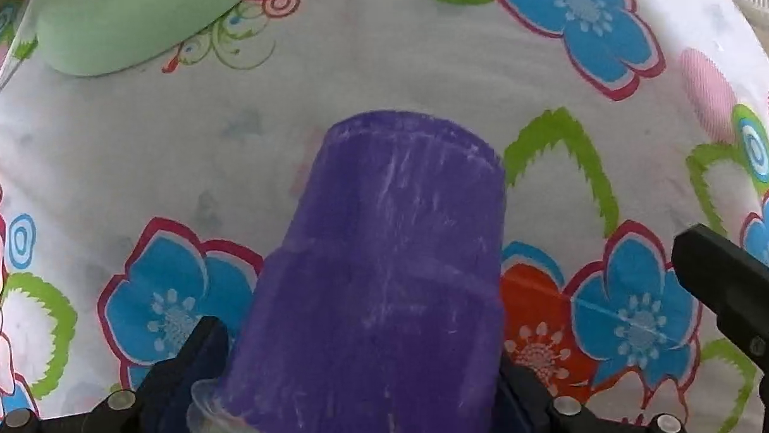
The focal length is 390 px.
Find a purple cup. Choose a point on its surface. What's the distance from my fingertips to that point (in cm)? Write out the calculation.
Where the fingertips would meet: pixel (339, 321), depth ≈ 13.1 cm
Purple cup: pixel (367, 352), depth ≈ 6.3 cm
Forward = object depth - fingertip depth = 6.3 - 13.1 = -6.8 cm
Right of the fingertips ≈ 0.5 cm
Down from the fingertips ≈ -1.2 cm
Distance = sqrt(forward^2 + right^2 + down^2) = sqrt((-6.8)^2 + 0.5^2 + (-1.2)^2) = 6.9 cm
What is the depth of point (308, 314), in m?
0.069
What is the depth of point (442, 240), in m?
0.074
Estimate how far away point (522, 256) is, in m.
0.122
